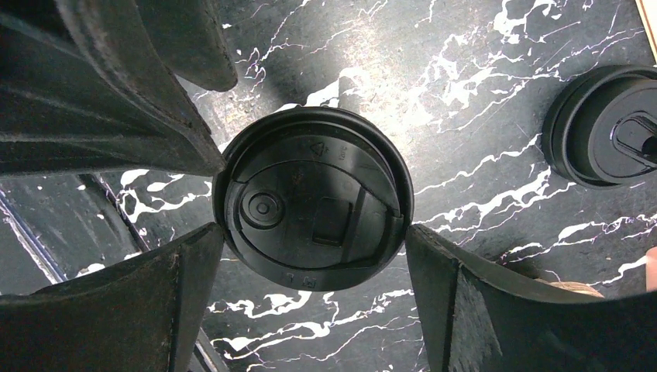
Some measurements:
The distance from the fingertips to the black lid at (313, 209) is 1.5 cm.
